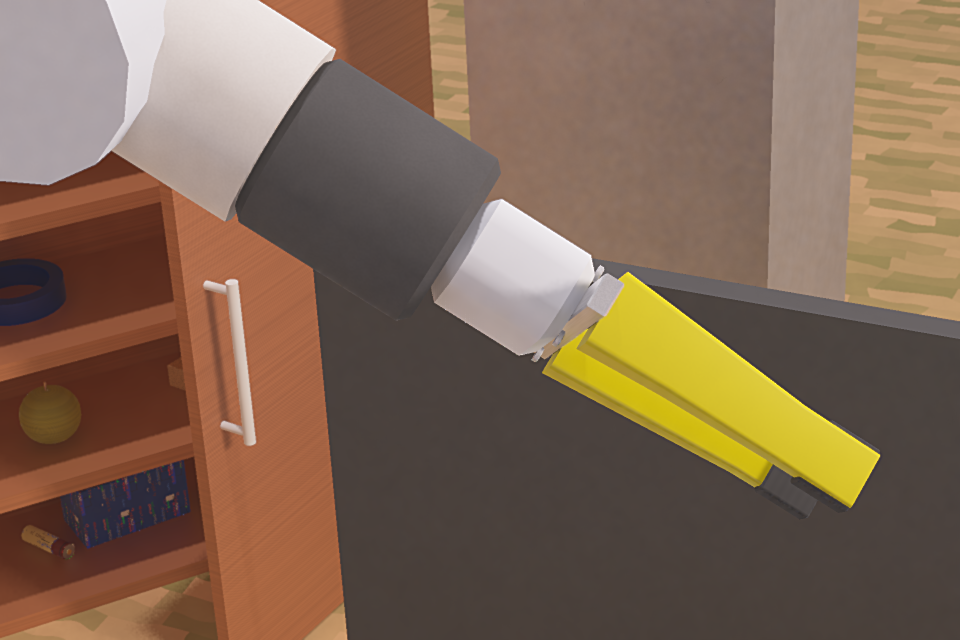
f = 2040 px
Check whether the distance from the camera to the spot at pixel (x=775, y=181) exceeds 3 meters. Yes or no? -> No
Using depth, how far is the spot at pixel (x=122, y=173) from the spot at pixel (x=775, y=181)? Roughly is fine. Tell me briefly. -> About 0.7 meters apart.
Say which is more distant from the camera: the spot at pixel (x=566, y=369) or the spot at pixel (x=824, y=516). Tell me briefly. -> It would be the spot at pixel (x=824, y=516).
For the spot at pixel (x=672, y=552) and the spot at pixel (x=122, y=173), whose distance to the camera is larger? Tell me briefly. -> The spot at pixel (x=122, y=173), it's more distant.
From this vantage point, how far off is the spot at pixel (x=119, y=229)? Roughly is fine. Tell me briefly. -> Approximately 2.2 meters.
